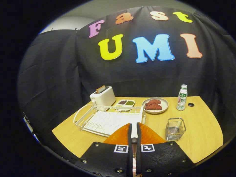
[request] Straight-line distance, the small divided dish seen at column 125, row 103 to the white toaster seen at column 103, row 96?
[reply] ~20.4 centimeters
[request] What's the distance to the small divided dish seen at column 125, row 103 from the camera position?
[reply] ~68.1 centimeters
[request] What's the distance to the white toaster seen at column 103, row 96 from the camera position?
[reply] ~62.7 centimeters
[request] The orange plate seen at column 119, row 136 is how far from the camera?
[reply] ~8.9 centimeters
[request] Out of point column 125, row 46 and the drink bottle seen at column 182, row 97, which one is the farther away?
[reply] Point column 125, row 46
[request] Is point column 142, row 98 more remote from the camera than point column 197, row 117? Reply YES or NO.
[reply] YES
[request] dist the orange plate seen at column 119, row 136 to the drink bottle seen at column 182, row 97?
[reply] ~47.3 centimeters
